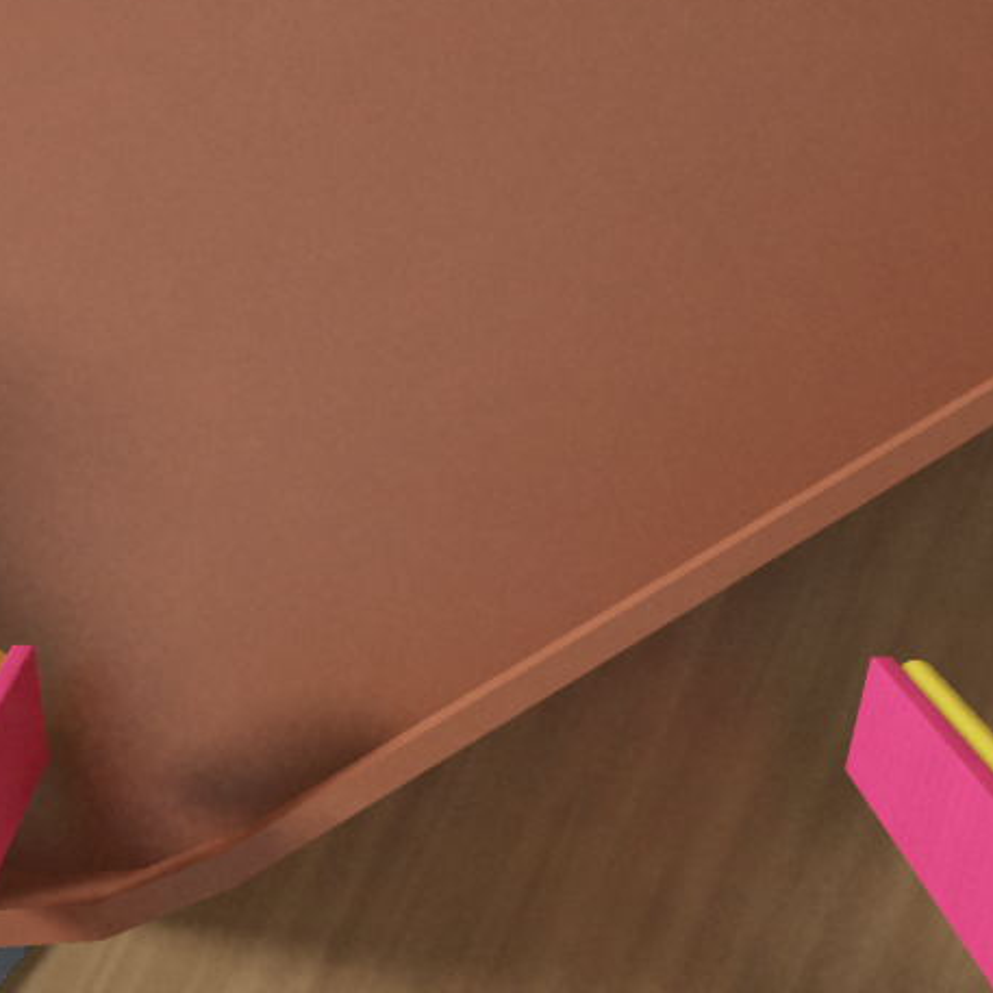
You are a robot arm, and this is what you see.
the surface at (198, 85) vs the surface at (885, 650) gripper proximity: The surface at (885, 650)
